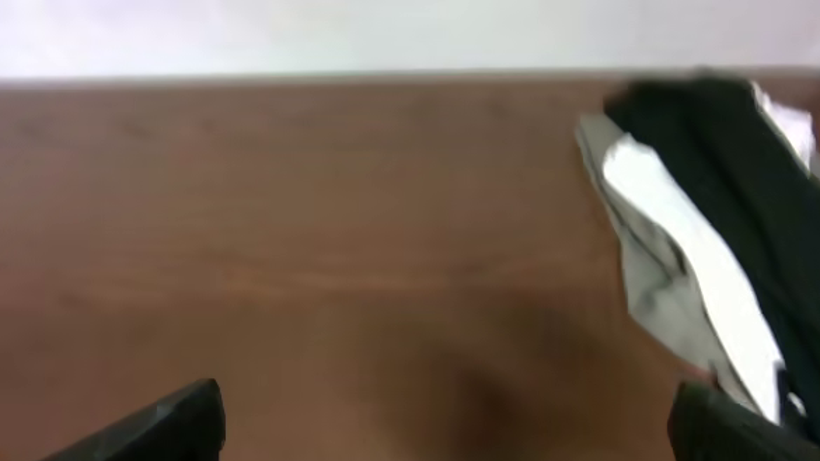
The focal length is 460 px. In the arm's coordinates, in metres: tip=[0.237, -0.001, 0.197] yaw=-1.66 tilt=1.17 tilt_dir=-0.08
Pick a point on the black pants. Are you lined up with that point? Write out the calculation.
Black pants: pixel (785, 240)
Where the gripper would land if lowered vertically: below the image
Error right in the image ≈ 0.267 m
Error up in the image ≈ 0.215 m
Image right, in the arm's axes = (cos(yaw), sin(yaw)) = (cos(-1.66), sin(-1.66)) = (-0.089, -0.996)
Image up, in the arm's axes = (-sin(yaw), cos(yaw)) = (0.996, -0.089)
Move = error right × image right + error up × image up = 0.267 × (-0.089, -0.996) + 0.215 × (0.996, -0.089) = (0.190, -0.285) m
New position = tip + move = (0.237, -0.001) + (0.190, -0.285) = (0.427, -0.286) m
Length of the move = √(0.190² + (-0.285)²) = 0.343 m
Lined up (within 0.02 m)? 0.343 ≥ 0.02, so no
